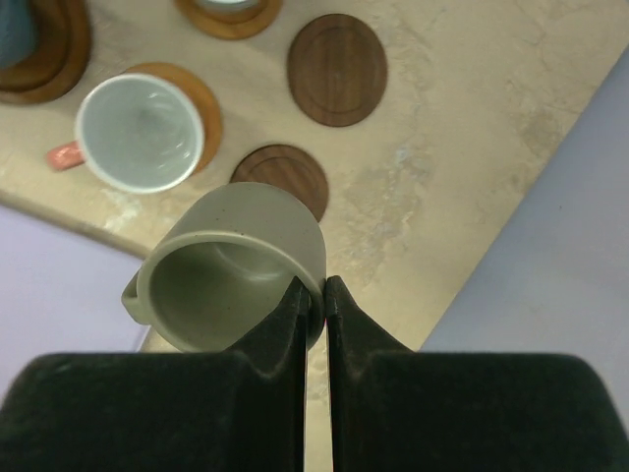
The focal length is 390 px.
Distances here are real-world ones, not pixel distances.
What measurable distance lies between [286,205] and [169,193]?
0.214 meters

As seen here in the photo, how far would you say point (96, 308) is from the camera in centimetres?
33.9

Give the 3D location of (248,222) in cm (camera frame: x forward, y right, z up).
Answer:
(12.7, -2.4, 0.6)

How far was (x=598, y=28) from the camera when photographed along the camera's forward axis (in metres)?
0.386

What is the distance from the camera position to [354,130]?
0.353 metres

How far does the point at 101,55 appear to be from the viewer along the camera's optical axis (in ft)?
0.939

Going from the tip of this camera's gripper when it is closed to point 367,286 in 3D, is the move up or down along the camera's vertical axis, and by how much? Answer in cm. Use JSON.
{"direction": "down", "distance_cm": 3.2}

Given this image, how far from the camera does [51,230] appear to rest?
311 mm

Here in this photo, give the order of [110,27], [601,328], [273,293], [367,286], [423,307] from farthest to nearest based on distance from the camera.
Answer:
[423,307] → [367,286] → [601,328] → [110,27] → [273,293]

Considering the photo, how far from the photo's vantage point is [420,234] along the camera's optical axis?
0.405 m

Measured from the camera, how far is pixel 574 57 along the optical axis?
0.389m

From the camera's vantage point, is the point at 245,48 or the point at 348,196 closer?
the point at 245,48

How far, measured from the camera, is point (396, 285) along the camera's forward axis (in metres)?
0.417

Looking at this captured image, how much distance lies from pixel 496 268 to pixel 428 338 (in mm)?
112

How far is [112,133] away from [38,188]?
0.112 metres

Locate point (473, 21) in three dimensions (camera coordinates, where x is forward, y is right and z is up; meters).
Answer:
(0.351, 0.140, 0.202)

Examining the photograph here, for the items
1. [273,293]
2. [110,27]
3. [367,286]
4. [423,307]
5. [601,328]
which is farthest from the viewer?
[423,307]

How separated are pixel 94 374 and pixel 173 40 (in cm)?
32.4

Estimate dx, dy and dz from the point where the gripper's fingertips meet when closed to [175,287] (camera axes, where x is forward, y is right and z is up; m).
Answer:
(0.002, -0.056, -0.002)

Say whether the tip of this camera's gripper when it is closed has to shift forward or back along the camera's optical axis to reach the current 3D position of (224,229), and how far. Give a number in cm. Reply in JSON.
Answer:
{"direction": "back", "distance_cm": 2.9}

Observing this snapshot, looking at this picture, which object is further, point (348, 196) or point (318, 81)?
point (348, 196)

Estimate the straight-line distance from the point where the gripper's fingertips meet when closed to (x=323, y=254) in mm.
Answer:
12

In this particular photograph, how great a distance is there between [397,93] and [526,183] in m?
0.183

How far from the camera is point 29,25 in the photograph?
24.1 cm

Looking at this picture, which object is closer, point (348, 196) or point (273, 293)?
point (273, 293)

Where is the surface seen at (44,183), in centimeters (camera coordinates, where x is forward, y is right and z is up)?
(30.2, -21.9, 4.6)

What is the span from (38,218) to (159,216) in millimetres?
92
